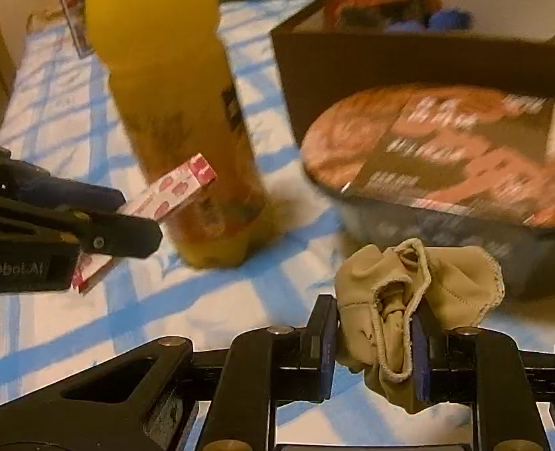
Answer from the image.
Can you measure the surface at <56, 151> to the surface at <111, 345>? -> 14.3 inches.
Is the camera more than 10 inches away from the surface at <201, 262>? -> Yes.
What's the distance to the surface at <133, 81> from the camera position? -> 11.5 inches.
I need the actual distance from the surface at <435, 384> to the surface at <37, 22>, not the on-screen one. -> 64.9 inches.
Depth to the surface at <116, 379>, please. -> 3.3 inches.
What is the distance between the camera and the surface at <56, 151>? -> 23.7 inches.
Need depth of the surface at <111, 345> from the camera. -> 13.3 inches.
